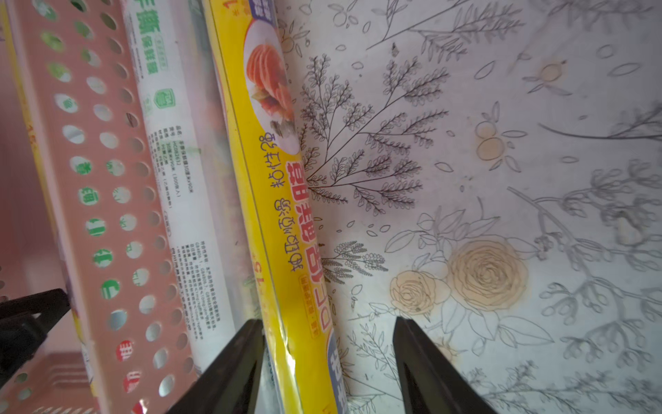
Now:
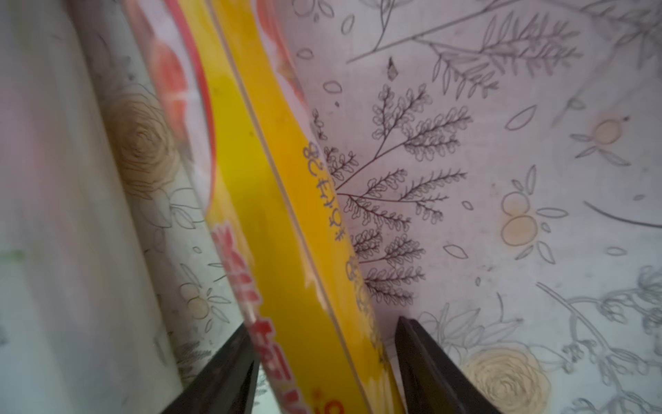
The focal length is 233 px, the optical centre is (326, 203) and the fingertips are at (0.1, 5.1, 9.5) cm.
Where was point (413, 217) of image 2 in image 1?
[412, 145]
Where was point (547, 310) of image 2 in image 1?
[518, 209]
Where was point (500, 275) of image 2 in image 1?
[478, 183]
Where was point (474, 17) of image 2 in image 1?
[447, 11]
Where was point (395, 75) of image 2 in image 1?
[397, 53]
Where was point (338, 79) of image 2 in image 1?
[361, 60]
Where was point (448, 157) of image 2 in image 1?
[434, 102]
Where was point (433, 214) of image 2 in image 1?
[426, 141]
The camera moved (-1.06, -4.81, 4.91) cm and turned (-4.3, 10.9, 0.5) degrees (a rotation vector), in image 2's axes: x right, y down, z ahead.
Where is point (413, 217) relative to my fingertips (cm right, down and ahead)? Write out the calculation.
In image 1: (412, 145)
Lens distortion: small
Corrected for the turn = (412, 145) rotated by (4.3, -10.9, -0.5) degrees = (365, 129)
Disparity in y = 129 − 217 = -88 px
Pixels from centre = 129 − 203 = -74 px
Depth = (focal length × move down − pixels from centre × move ahead) / disparity = (233 × (-4.81) − (-74) × 4.91) / (-88) = (-1120.73 − (-363.34)) / (-88) = -757.39 / (-88) = 8.6 cm
Right of the camera = (x − centre x) × depth / focal length = (413 − 326) × 8.6 / 233 = 3.2 cm
Down from the camera = (y − centre y) × depth / focal length = (217 − 203) × 8.6 / 233 = 0.5 cm
From the fingertips = (right, down, depth) − fingertips = (3.2, 0.5, 8.6) − (0.1, 5.1, 9.5) = (3.1, -4.6, -0.9) cm
Between the fingers? no
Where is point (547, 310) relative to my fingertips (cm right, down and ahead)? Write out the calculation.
In image 1: (518, 209)
Lens distortion: small
Corrected for the turn = (518, 209) rotated by (4.3, -10.9, -0.5) degrees = (453, 190)
Disparity in y = 190 − 310 = -120 px
Pixels from centre = 190 − 203 = -13 px
Depth = (focal length × move down − pixels from centre × move ahead) / disparity = (233 × (-4.81) − (-13) × 4.91) / (-120) = (-1120.73 − (-63.83)) / (-120) = -1056.9 / (-120) = 8.8 cm
Right of the camera ≈ 8.4 cm
Down from the camera ≈ 3.8 cm
From the fingertips = (right, down, depth) − fingertips = (8.4, 3.8, 8.8) − (0.1, 5.1, 9.5) = (8.3, -1.3, -0.7) cm
Between the fingers? no
